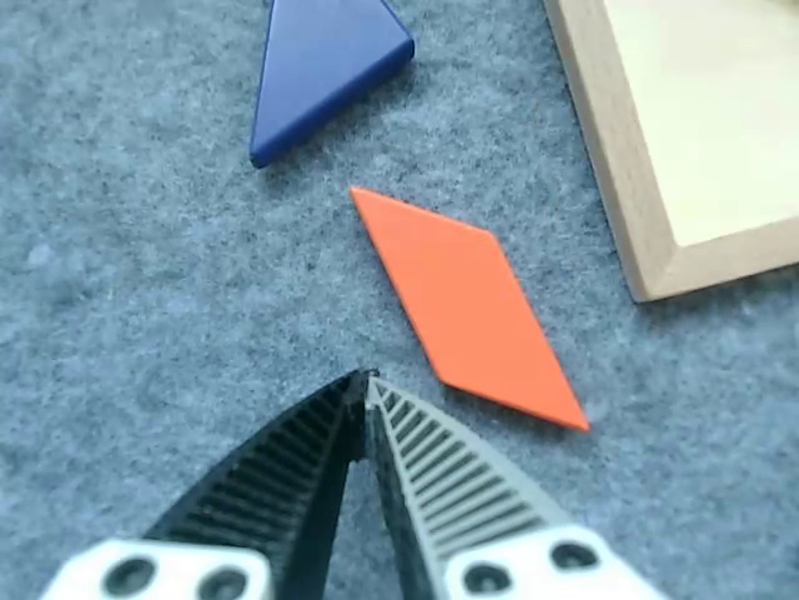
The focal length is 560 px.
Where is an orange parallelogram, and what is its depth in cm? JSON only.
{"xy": [468, 306], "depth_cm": 12.3}
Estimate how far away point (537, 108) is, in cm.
13.3
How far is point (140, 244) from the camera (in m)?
0.14
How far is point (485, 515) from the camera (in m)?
0.08
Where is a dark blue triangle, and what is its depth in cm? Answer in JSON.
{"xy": [321, 63], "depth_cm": 12.7}
